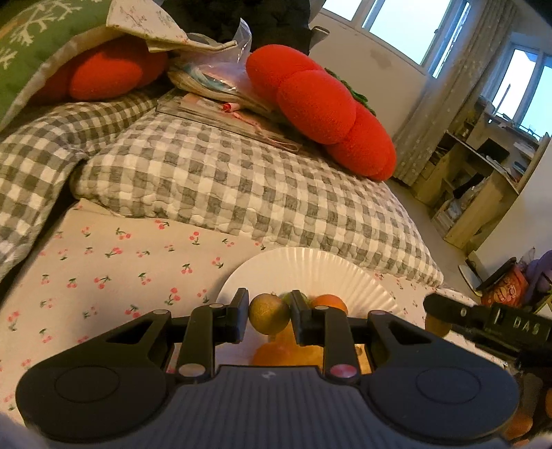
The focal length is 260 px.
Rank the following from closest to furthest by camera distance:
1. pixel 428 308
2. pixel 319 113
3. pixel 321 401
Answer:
pixel 321 401 < pixel 428 308 < pixel 319 113

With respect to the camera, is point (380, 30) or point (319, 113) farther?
point (380, 30)

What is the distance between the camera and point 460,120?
1730mm

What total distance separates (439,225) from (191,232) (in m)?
1.97

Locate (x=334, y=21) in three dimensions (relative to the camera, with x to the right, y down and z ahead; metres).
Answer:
(0.509, -1.659, 1.415)

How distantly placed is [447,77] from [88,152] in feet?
7.70

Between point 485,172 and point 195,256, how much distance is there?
6.758 feet

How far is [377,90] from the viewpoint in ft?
5.73

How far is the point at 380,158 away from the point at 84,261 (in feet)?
1.46

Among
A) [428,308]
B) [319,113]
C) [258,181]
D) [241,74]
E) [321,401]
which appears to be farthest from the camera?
[241,74]

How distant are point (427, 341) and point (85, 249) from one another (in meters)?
0.27

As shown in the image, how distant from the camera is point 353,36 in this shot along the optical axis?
1484mm

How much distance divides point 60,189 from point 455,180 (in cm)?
257.9

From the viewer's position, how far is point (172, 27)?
0.30 m

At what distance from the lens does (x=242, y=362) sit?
0.17m

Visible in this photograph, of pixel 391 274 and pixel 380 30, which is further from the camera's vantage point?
pixel 380 30

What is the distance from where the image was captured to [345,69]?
1659 mm

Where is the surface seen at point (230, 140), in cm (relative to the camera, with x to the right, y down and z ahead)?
(-5.1, -13.3, 33.6)

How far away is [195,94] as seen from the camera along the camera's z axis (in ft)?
1.37

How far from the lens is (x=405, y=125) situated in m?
1.89

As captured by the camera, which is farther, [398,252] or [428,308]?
[398,252]

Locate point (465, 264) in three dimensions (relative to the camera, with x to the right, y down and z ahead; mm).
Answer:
(1436, 204, 1463)

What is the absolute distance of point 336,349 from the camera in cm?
7.0
